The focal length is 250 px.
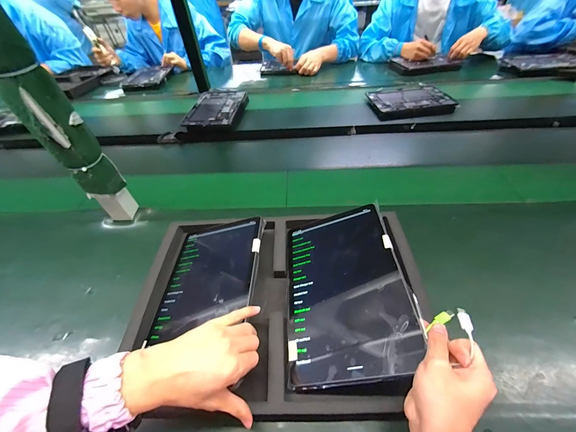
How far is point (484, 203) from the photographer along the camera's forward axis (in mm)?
498

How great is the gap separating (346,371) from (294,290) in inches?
5.12

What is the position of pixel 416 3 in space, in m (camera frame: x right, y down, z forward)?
(0.557, -0.922, 1.076)

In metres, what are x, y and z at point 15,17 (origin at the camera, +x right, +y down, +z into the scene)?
(-1.263, -0.921, 1.147)

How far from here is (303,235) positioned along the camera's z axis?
0.455 meters

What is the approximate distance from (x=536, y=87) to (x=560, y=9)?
16.82 inches

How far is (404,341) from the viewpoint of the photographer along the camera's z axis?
0.922 feet

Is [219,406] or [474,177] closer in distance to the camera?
[219,406]

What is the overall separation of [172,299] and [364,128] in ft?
2.179

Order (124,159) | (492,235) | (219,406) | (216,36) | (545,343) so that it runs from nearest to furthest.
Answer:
(219,406), (545,343), (492,235), (124,159), (216,36)

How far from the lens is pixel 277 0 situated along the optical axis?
1112 millimetres

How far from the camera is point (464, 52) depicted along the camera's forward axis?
973 millimetres

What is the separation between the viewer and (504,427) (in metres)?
0.293

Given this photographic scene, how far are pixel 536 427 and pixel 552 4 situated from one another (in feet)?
5.061

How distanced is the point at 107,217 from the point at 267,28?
3.728 feet

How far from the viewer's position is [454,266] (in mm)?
456

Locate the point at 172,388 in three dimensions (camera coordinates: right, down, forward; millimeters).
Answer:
(-110, 165, 237)

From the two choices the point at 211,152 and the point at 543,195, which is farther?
the point at 211,152

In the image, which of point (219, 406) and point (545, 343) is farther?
point (545, 343)

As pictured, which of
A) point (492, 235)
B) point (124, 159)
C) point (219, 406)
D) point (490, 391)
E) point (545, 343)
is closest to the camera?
point (490, 391)

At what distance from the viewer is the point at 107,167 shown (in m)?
0.453

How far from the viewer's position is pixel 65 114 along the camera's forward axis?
37.5 centimetres

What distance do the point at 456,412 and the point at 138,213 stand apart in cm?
60.1
